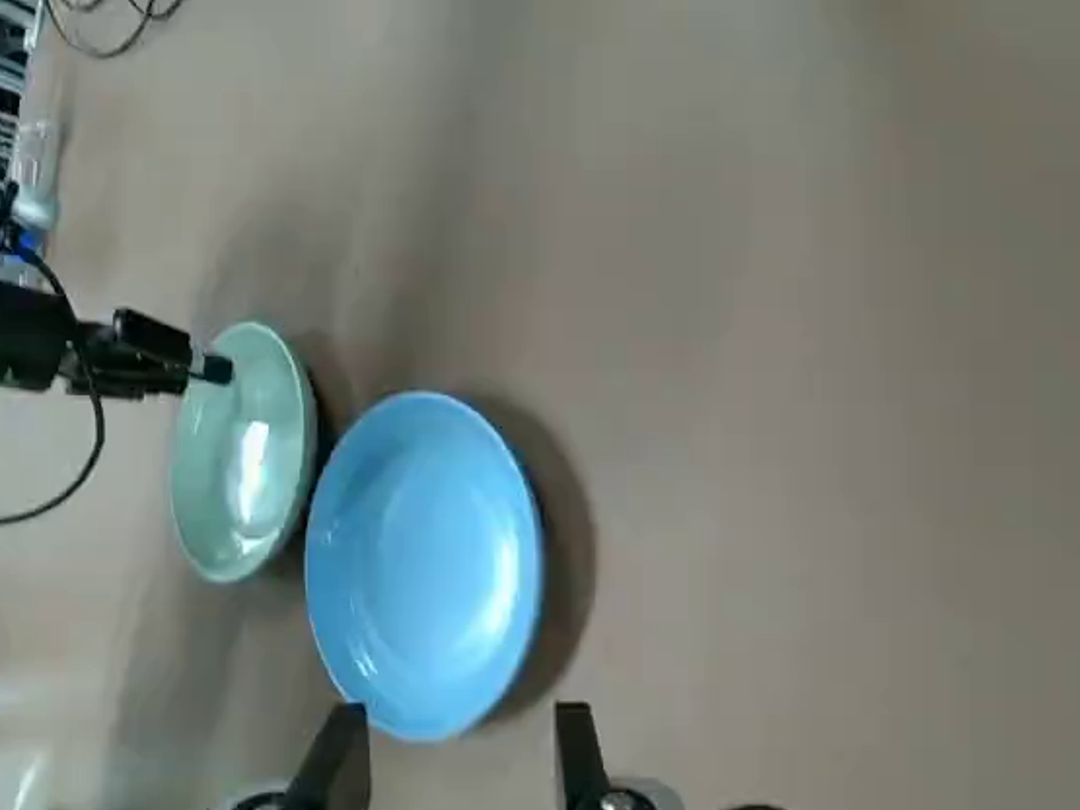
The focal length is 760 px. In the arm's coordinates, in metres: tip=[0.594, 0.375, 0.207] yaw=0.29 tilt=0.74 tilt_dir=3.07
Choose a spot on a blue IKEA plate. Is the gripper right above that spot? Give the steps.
Blue IKEA plate: at (427, 557)
Where the gripper would land: (810, 644)
Gap right in the image ≈ -0.225 m
Gap up in the image ≈ 0.038 m
Image right, in the arm's axes = (cos(yaw), sin(yaw)) = (cos(0.29), sin(0.29)) = (0.958, 0.286)
Image up, in the arm's axes = (-sin(yaw), cos(yaw)) = (-0.286, 0.958)
Move = gap right × image right + gap up × image up = -0.225 × (0.958, 0.286) + 0.038 × (-0.286, 0.958) = (-0.226, -0.028) m
New position = tip + move = (0.594, 0.375) + (-0.226, -0.028) = (0.368, 0.347) m
Distance to move = √((-0.226)² + (-0.028)²) = 0.228 m
Lined up (within 0.02 m)? 0.228 ≥ 0.02, so no
